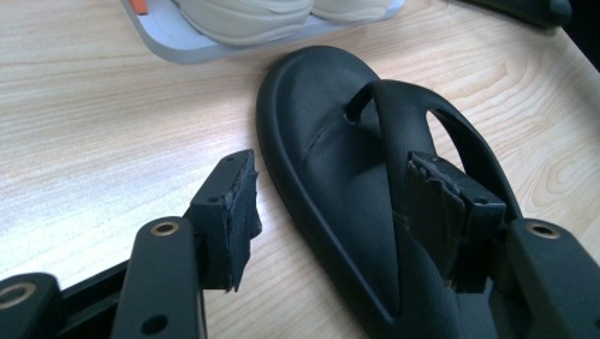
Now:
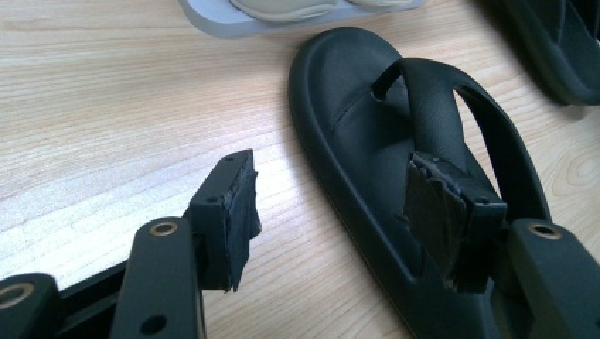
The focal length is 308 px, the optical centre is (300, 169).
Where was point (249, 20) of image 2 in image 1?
[212, 44]
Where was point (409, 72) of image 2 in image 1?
[381, 96]
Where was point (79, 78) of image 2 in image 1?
[23, 120]
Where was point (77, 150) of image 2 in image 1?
[21, 203]
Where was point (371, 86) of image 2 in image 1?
[344, 108]
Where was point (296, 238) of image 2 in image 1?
[269, 278]
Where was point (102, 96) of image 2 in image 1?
[50, 139]
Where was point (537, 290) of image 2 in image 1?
on the gripper
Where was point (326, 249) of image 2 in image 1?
[301, 288]
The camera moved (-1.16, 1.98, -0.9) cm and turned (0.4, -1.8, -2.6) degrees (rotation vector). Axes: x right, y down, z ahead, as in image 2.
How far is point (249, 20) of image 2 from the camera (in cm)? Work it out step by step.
Match in image 1: (212, 44)
Lens distortion: small
With the camera's turn undone = (212, 44) rotated by (-0.4, 1.8, 2.6) degrees = (228, 44)
Parallax in y = 44 - 20 = 24 px
Pixels from centre = 44 - 169 = -125 px
Depth = (focal length · move down - pixels from centre · move ahead) / parallax = (308 · 1.98 - (-125) · (-0.9)) / 24 = (609.84 - 112.5) / 24 = 497.34 / 24 = 20.7 cm
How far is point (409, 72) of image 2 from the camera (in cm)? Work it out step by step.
Match in image 1: (381, 96)
Lens distortion: small
With the camera's turn undone = (381, 96) rotated by (-0.4, 1.8, 2.6) degrees = (395, 102)
Parallax in y = 102 - 72 = 30 px
Pixels from centre = 102 - 169 = -67 px
Depth = (focal length · move down - pixels from centre · move ahead) / parallax = (308 · 1.98 - (-67) · (-0.9)) / 30 = (609.84 - 60.3) / 30 = 549.54 / 30 = 18.3 cm
